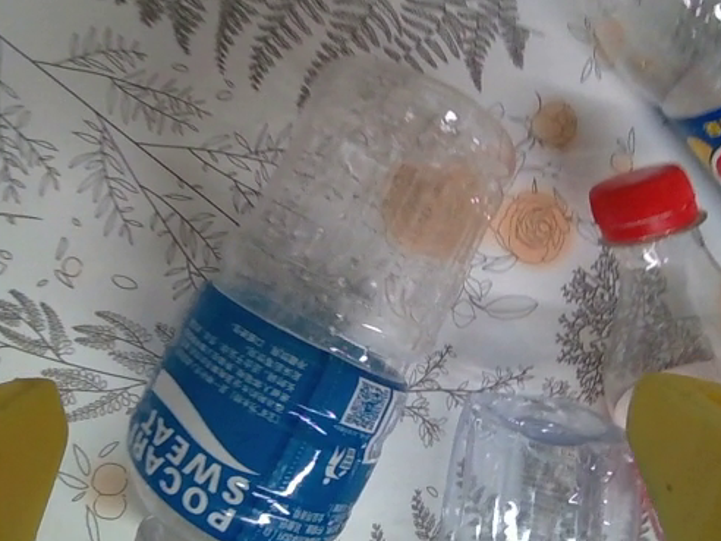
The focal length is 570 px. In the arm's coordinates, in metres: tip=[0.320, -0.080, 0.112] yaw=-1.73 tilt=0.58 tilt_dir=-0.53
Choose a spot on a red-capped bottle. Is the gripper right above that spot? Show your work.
Red-capped bottle: at (645, 267)
Spot straight below the gripper: (307, 359)
Offset right in the picture ≈ 0.117 m
Offset up in the picture ≈ 0.017 m
Picture right, in the arm's axes = (cos(yaw), sin(yaw)) = (cos(-1.73), sin(-1.73)) = (-0.159, -0.987)
Picture up, in the arm's axes = (-sin(yaw), cos(yaw)) = (0.987, -0.159)
Move = offset right × picture right + offset up × picture up = 0.117 × (-0.159, -0.987) + 0.017 × (0.987, -0.159) = (-0.002, -0.118) m
Target = tip + move = (0.320, -0.080) + (-0.002, -0.118) = (0.318, -0.198) m
Length of the move = √((-0.002)² + (-0.118)²) = 0.118 m
Lined up (within 0.02 m)? 0.118 ≥ 0.02, so no
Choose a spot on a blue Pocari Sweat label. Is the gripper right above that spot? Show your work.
Blue Pocari Sweat label: at (268, 406)
Spot straight below the gripper: (307, 359)
Offset right in the picture ≈ -0.008 m
Offset up in the picture ≈ -0.010 m
Picture right, in the arm's axes = (cos(yaw), sin(yaw)) = (cos(-1.73), sin(-1.73)) = (-0.159, -0.987)
Picture up, in the arm's axes = (-sin(yaw), cos(yaw)) = (0.987, -0.159)
Move = offset right × picture right + offset up × picture up = -0.008 × (-0.159, -0.987) + (-0.010) × (0.987, -0.159) = (-0.009, 0.009) m
Target = tip + move = (0.320, -0.080) + (-0.009, 0.009) = (0.311, -0.071) m
Length of the move = √((-0.009)² + 0.009²) = 0.013 m
Lined up (within 0.02 m)? 0.013 < 0.02, so yes
